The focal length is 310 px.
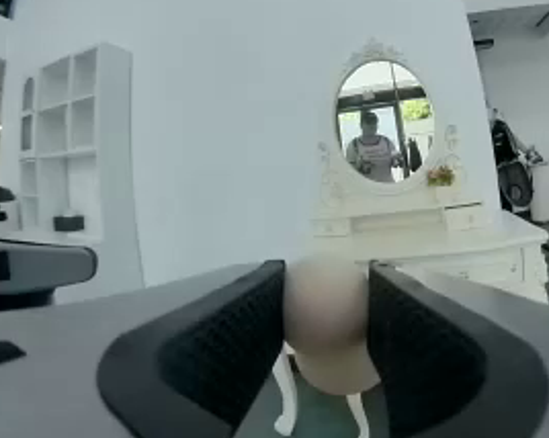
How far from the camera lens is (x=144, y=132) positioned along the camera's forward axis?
5.769 feet

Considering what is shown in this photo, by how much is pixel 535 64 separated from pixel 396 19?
3561 mm

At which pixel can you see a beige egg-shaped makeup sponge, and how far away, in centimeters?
[328,324], 11.2 centimeters

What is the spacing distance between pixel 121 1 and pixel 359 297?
7.938 feet

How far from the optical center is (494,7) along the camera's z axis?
1985 millimetres

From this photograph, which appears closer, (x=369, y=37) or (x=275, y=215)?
(x=369, y=37)

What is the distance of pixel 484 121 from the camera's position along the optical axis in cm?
111.1

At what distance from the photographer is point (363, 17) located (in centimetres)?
116.6

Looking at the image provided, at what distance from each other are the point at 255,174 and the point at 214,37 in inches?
30.82

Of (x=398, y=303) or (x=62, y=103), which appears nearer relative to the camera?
(x=398, y=303)

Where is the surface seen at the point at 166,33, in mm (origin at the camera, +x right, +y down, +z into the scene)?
(-690, -1040, 1592)

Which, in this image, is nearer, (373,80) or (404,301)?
(404,301)

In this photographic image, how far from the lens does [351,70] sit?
4.081ft

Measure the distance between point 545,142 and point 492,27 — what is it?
1.73 m

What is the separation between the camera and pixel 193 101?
5.201 feet

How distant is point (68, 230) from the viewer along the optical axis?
187.0cm

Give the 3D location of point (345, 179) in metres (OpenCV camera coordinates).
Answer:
(0.313, -0.169, 1.360)

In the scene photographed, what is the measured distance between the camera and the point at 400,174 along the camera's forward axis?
129.1 cm
